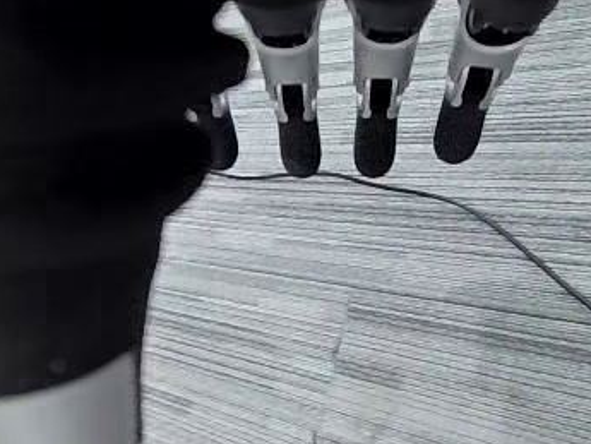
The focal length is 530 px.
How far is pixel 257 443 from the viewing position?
616 mm

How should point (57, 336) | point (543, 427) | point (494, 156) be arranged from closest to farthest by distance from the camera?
point (57, 336) < point (543, 427) < point (494, 156)

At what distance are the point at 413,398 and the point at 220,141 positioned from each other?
1.440 feet

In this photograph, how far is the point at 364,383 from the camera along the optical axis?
1.852 ft

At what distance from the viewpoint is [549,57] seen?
569 millimetres

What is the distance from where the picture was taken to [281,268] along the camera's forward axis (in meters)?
0.679

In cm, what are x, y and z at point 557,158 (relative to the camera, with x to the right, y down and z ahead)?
(26.7, -6.5, 52.7)

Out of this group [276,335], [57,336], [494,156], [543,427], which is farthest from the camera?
[276,335]

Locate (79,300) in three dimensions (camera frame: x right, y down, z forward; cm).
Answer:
(-2.4, 0.9, 6.4)

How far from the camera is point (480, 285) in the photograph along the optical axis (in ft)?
1.730

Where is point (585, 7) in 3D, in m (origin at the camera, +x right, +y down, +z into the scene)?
(0.309, -0.229, 0.565)

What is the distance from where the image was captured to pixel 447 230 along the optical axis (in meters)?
0.568

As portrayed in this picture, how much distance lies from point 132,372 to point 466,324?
49.5cm

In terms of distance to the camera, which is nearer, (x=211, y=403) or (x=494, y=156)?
(x=494, y=156)

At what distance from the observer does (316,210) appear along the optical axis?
0.680 meters

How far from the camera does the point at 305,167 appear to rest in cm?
20.3

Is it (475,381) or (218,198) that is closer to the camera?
(475,381)

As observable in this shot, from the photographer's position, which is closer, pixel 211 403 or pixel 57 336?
pixel 57 336

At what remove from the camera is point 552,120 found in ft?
1.786

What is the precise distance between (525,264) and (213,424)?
1.367 ft

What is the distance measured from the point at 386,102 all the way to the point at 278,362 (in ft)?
1.684

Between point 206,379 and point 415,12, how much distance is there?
0.627 metres
